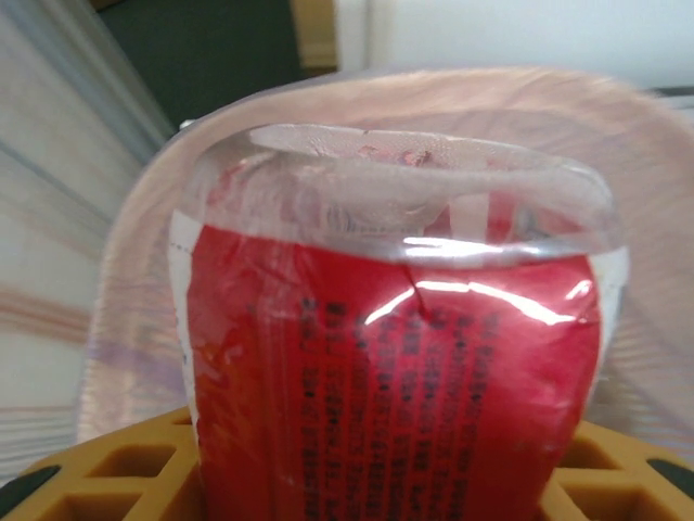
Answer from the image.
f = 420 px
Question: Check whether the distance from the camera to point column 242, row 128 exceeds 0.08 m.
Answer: Yes

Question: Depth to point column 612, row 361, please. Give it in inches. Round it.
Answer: That's 9 in.

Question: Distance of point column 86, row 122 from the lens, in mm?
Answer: 402 mm or so.

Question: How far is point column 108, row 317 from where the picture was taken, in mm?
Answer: Roughly 152 mm.

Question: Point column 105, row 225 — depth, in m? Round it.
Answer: It's roughly 0.43 m from the lens.

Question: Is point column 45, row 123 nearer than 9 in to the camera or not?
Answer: No

